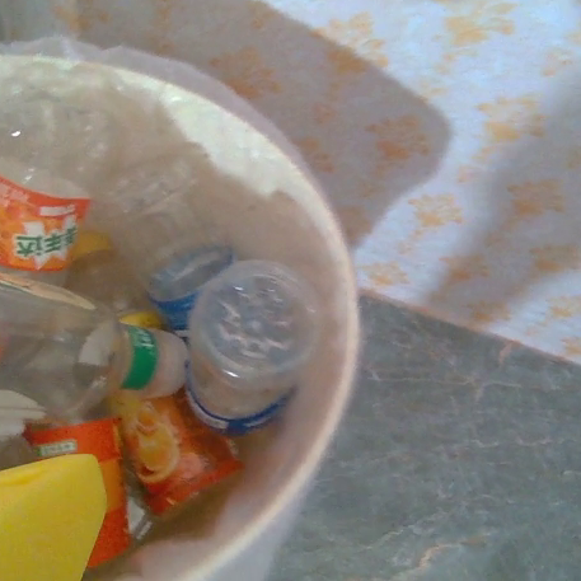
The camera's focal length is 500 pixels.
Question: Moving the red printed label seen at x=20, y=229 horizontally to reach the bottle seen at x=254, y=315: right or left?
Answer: right

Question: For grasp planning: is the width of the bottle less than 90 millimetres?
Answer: yes

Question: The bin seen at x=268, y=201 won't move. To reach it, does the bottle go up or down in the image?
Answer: up

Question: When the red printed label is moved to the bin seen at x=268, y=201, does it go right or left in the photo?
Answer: right

